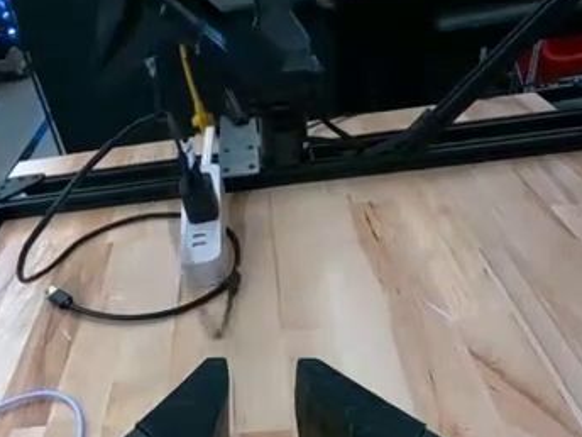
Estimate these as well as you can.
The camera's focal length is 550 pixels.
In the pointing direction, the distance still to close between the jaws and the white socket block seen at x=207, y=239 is 416 millimeters.
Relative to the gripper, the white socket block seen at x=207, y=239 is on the left.
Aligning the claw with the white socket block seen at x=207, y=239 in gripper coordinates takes 17 millimeters left and 83 millimeters down.
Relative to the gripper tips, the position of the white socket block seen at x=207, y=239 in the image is higher.
